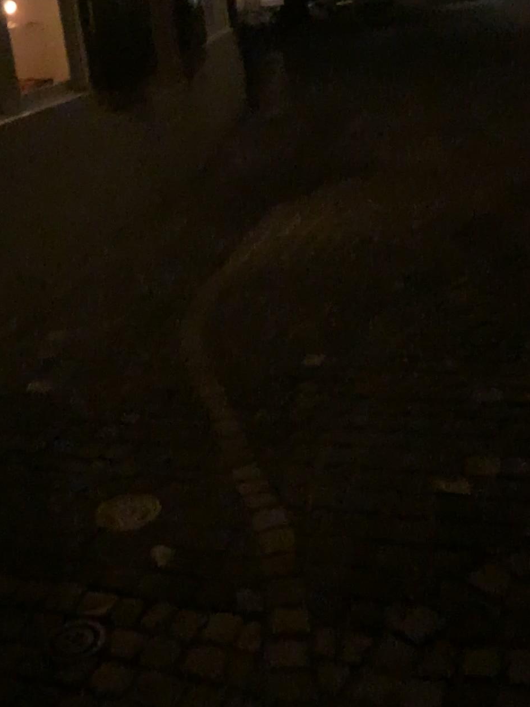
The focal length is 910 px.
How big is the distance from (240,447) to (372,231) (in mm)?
2192

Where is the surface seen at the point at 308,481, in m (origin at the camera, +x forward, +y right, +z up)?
(2.70, 0.13, -0.38)

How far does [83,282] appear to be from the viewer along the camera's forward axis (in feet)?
14.0

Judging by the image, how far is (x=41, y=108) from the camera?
4.35 meters

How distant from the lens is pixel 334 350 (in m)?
3.50

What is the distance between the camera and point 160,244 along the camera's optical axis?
4.78 meters

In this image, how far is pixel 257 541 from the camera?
2.46 m

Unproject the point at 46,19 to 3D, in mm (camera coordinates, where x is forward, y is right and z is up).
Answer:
(4591, -1126, 1711)

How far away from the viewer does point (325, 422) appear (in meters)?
3.01

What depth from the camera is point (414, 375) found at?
10.6 ft

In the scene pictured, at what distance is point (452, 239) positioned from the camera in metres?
4.56

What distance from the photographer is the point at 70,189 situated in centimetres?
454

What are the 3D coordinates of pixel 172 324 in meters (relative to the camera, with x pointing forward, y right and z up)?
(3.89, -0.39, 0.12)
